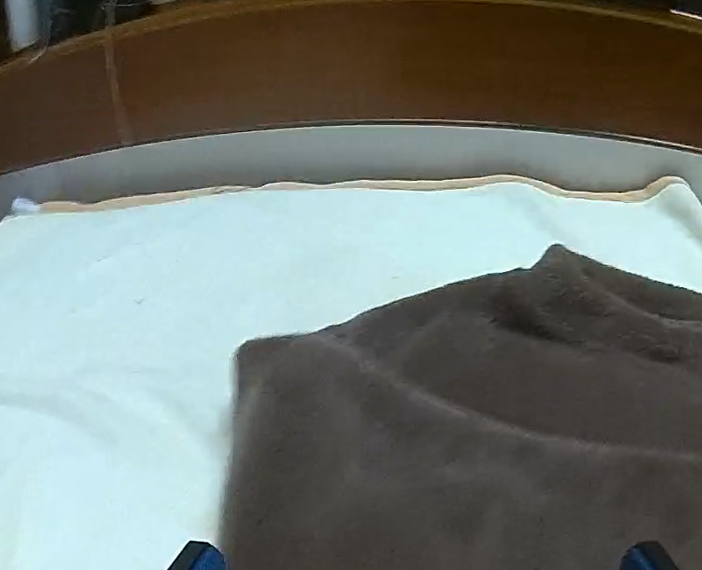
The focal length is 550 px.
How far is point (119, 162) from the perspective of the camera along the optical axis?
0.436 meters

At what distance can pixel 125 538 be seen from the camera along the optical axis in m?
0.170

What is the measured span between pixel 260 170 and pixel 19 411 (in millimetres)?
258

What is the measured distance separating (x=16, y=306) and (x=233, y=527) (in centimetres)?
25.5

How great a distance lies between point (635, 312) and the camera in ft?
0.634

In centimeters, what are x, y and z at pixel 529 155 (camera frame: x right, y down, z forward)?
(12.6, -9.8, 37.8)

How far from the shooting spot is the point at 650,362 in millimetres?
184

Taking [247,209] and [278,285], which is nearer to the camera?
[278,285]

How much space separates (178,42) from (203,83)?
0.040 metres

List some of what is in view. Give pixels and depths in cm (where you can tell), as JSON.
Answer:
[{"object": "fuzzy brown sweater", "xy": [565, 468]}, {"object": "wooden shelf", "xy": [432, 51], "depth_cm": 34.7}, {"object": "white cloth", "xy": [33, 370], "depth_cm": 25.5}]

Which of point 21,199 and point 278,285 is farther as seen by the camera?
point 21,199

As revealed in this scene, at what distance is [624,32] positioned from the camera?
30.6 centimetres

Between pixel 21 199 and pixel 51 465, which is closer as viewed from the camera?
pixel 51 465

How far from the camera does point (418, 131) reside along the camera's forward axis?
38.6 centimetres

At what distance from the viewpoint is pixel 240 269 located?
30.1 cm

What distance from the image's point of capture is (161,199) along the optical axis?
0.394 m

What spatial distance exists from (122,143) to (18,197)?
0.146 meters

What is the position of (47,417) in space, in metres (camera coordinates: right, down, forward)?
(-0.146, 0.054, 0.226)
